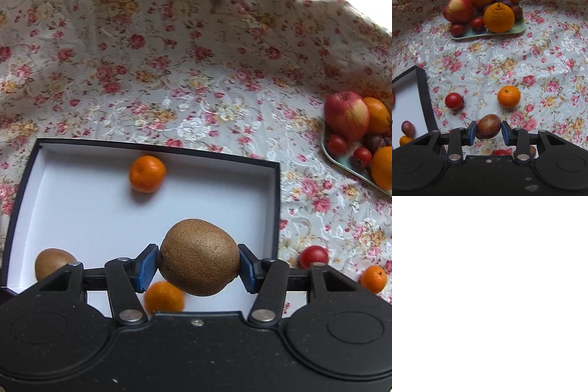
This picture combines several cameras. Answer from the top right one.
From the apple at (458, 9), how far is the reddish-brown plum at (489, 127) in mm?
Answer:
Approximately 242 mm.
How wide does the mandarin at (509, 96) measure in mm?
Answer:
Approximately 38 mm.
